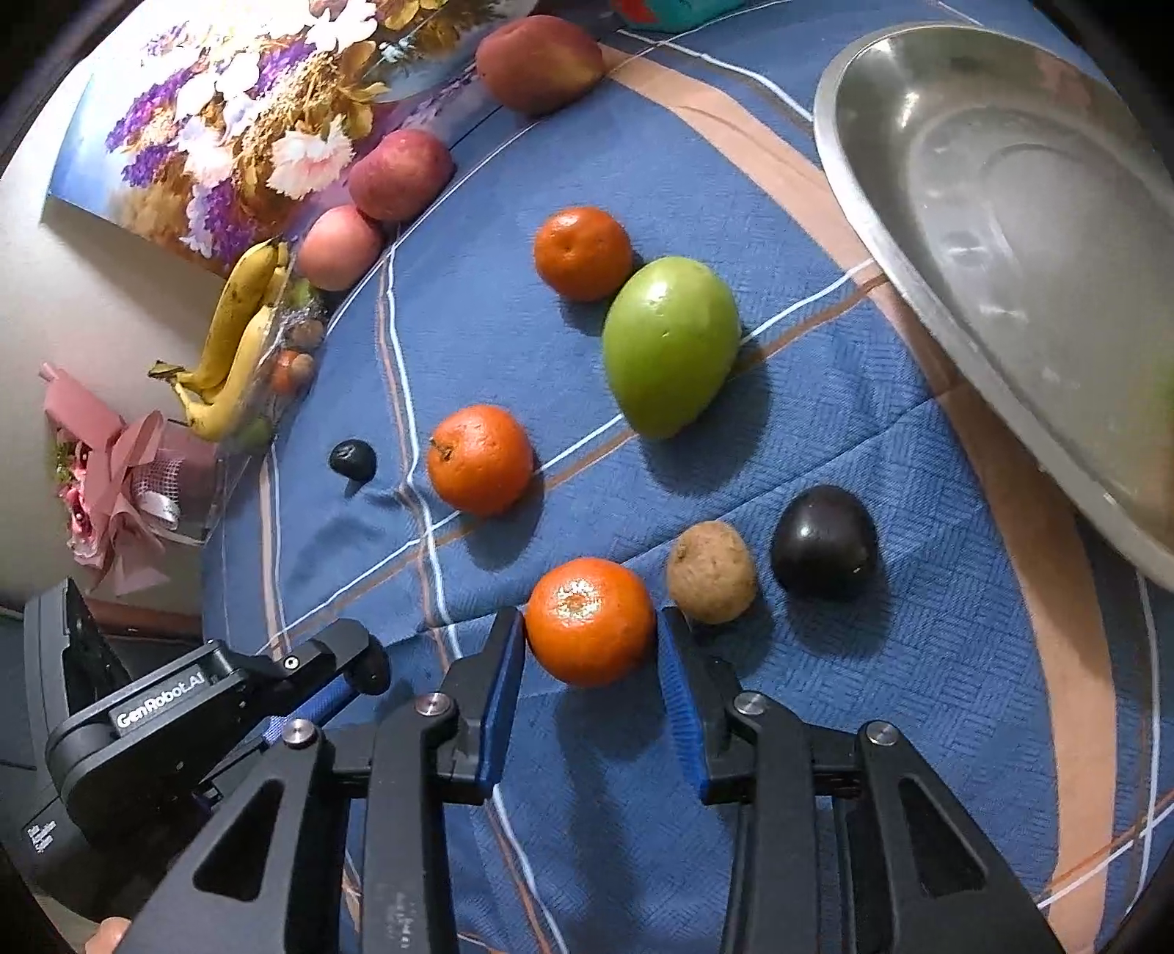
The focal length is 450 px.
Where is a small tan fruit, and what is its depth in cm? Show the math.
Pixel: (711, 568)
Opposite edges: (700, 523), (720, 623)
Size in pixels = sqrt((720 - 700)^2 + (623 - 523)^2) = 102 px
Physical size ≈ 2.6 cm
Depth = focal length * physical size / size in pixels = 450 * 2.6 / 102 = 11.5 cm
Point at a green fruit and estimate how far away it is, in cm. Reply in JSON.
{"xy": [670, 329], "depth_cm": 10.8}
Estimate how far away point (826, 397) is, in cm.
11.1
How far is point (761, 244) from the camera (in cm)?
12.5
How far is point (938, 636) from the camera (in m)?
0.086
